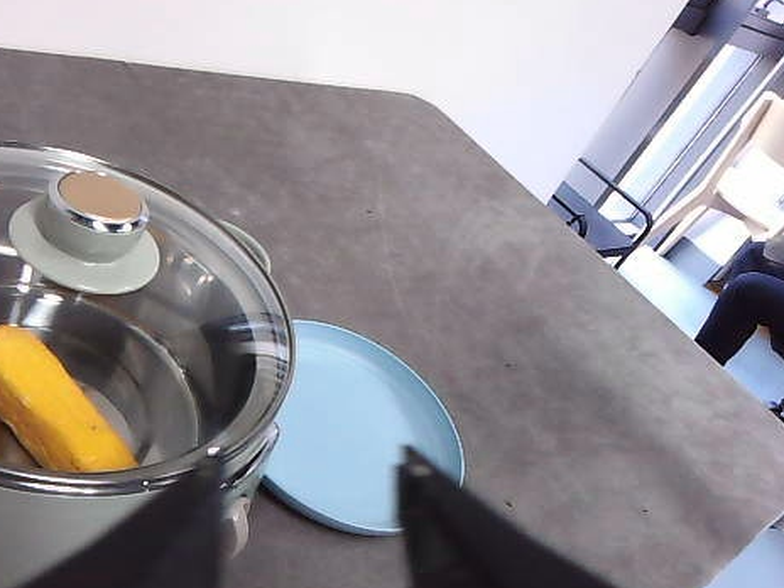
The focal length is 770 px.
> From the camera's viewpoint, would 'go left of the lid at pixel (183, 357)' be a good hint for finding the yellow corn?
Yes.
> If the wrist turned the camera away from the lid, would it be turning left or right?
Right.
